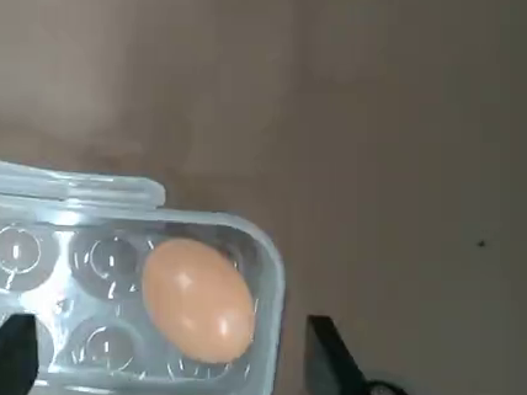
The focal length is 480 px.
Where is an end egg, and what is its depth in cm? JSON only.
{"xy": [197, 299], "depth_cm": 19.3}
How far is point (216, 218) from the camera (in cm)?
21.0
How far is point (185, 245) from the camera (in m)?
0.202
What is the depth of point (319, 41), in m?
0.212
